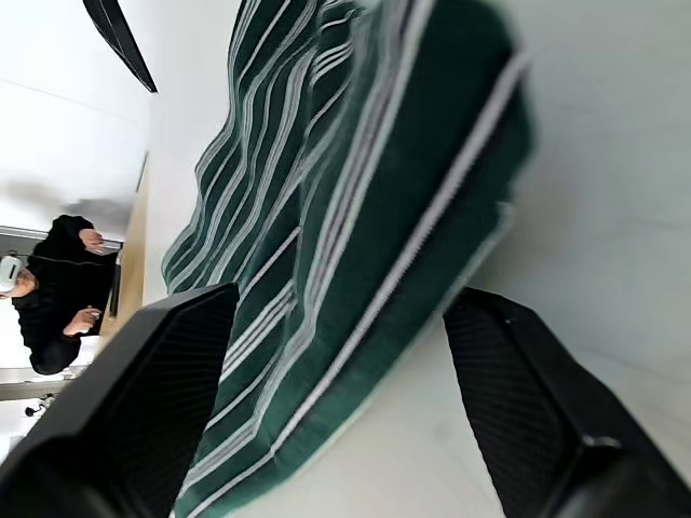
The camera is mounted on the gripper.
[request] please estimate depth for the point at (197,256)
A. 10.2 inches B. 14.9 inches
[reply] A. 10.2 inches
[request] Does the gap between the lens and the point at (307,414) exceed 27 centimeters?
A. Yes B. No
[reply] B. No
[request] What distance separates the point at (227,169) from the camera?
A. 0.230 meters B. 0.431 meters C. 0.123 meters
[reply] A. 0.230 meters
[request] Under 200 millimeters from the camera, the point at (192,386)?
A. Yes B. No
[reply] A. Yes
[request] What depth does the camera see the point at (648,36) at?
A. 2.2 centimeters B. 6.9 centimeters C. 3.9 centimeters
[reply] B. 6.9 centimeters
